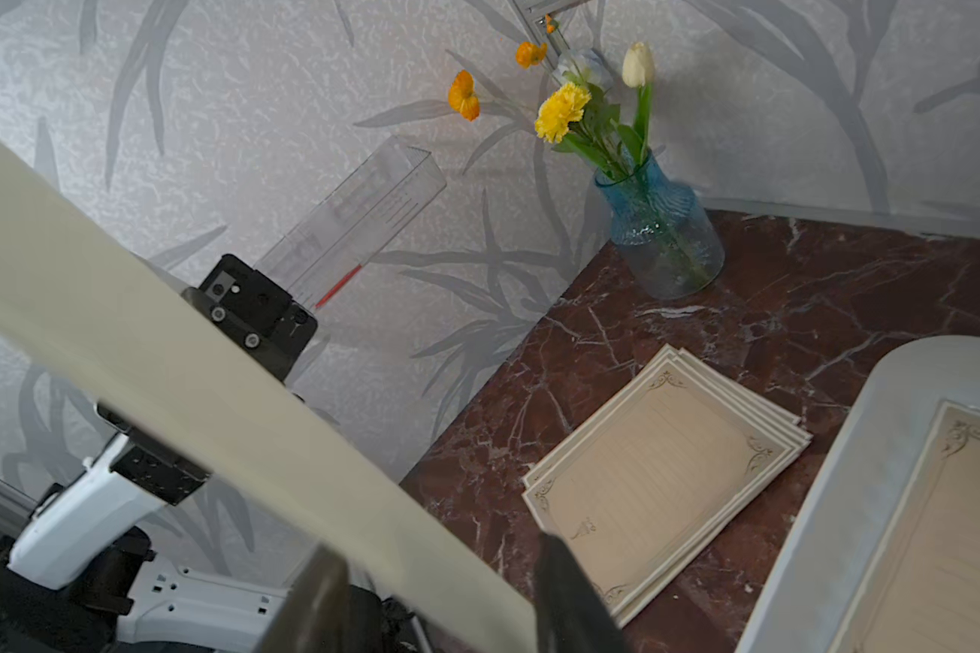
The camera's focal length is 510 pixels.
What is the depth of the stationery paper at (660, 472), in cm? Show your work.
Actual span ≈ 19.1 cm
Edge pixels: (600, 409), (717, 532)
Span in pixels = √((717 − 600)² + (532 − 409)²) = 170 px
Distance = focal length × actual span ÷ span in pixels = 510 × 19.1 ÷ 170 = 57.3 cm
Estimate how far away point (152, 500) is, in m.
0.376
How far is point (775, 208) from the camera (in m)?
0.721
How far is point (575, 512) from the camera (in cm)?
60.6
